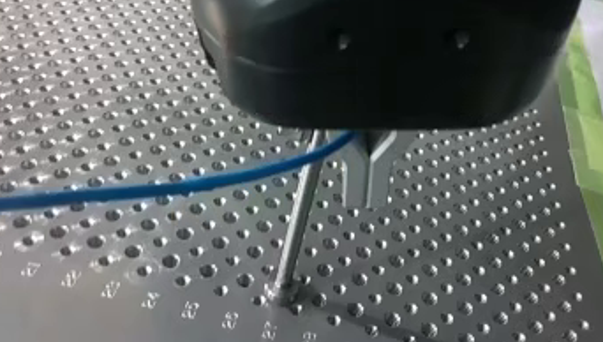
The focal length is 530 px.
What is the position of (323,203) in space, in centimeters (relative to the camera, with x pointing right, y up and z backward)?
(1.4, -2.1, -33.7)

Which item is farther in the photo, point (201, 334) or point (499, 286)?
point (499, 286)

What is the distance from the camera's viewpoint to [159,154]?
13.47 inches

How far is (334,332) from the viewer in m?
0.268

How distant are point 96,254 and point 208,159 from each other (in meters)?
0.095

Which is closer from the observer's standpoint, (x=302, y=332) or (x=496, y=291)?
(x=302, y=332)

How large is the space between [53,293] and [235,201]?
0.107 metres

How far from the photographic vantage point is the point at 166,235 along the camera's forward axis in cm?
29.6

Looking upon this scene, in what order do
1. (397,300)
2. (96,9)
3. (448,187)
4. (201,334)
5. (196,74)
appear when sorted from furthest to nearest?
1. (96,9)
2. (196,74)
3. (448,187)
4. (397,300)
5. (201,334)

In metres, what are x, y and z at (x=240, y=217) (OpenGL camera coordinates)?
(-0.035, -0.027, -0.314)

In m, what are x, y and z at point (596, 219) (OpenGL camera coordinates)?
(0.206, -0.034, -0.367)

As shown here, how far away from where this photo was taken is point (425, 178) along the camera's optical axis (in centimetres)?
37.1

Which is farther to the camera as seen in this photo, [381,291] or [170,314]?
[381,291]

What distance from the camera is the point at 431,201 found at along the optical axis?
357 millimetres

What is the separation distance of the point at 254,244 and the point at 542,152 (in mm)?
254

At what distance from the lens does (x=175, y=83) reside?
1.316ft

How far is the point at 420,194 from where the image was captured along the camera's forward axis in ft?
1.164

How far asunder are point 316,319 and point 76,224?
0.137 meters

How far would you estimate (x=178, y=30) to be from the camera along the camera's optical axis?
1.504ft

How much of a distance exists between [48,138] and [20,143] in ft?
0.051

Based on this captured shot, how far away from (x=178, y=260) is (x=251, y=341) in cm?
6.1

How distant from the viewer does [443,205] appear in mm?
352

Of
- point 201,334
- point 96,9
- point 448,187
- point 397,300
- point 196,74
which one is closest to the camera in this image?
point 201,334
